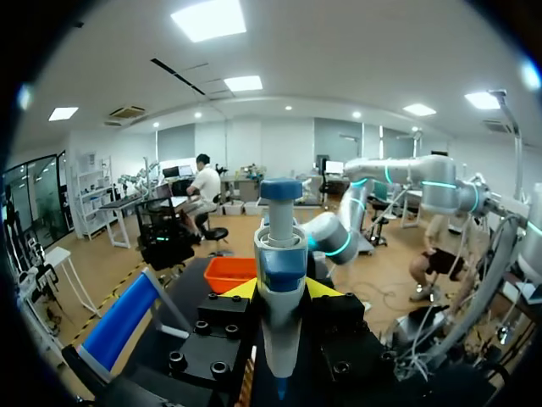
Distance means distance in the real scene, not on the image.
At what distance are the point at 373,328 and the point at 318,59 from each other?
10.053 feet

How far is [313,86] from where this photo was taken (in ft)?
8.809

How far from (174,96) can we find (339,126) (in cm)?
460.1

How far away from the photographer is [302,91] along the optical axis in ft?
9.946

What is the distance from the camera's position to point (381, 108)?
3.283m

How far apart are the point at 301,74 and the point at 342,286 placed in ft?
9.940

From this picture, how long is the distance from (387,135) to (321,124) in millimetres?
2424

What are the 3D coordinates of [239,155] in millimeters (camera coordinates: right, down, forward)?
(-1196, -1661, 5012)

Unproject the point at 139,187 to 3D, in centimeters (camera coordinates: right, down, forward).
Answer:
(-209.8, -36.4, 206.4)

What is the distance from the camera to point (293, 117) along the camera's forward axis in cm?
476.0

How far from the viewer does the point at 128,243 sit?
2195mm

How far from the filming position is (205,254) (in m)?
2.335

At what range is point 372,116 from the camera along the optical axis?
12.929 feet

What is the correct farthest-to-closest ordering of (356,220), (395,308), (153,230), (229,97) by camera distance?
(229,97) → (153,230) → (395,308) → (356,220)

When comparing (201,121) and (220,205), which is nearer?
(220,205)

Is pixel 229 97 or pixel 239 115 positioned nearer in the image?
pixel 229 97

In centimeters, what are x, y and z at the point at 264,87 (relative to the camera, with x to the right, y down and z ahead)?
(-29.2, -236.7, 282.4)

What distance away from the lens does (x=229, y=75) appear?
83.35 inches

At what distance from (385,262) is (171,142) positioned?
21.574 feet

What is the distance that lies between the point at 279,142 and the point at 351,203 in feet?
15.592

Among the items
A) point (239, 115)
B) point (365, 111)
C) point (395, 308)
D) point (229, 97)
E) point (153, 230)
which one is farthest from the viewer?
point (239, 115)

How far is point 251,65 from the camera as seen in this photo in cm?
189.4

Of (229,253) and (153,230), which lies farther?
(229,253)
